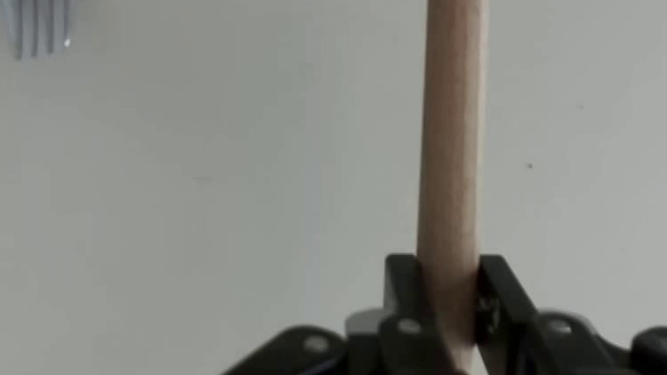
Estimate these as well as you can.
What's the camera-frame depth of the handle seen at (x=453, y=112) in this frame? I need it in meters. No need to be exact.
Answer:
Estimated at 0.15 m.
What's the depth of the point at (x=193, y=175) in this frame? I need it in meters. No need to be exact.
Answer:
Estimated at 0.22 m.
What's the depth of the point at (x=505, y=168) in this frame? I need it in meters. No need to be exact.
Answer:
Estimated at 0.21 m.
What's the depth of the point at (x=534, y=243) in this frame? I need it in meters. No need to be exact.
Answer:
Estimated at 0.22 m.
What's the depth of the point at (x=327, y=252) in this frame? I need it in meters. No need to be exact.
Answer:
Estimated at 0.22 m.
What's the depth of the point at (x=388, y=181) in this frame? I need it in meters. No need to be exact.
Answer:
Estimated at 0.21 m.
